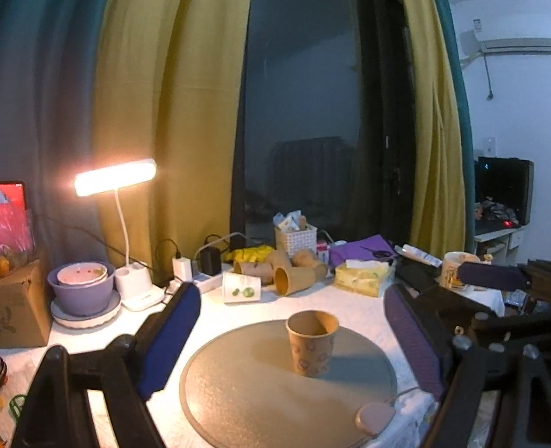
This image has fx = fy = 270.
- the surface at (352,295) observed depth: 59.5 centimetres
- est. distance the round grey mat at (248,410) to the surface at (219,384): 6.6 centimetres
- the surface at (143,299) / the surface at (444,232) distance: 126.0 centimetres
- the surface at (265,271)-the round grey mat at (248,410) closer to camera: The round grey mat at (248,410)
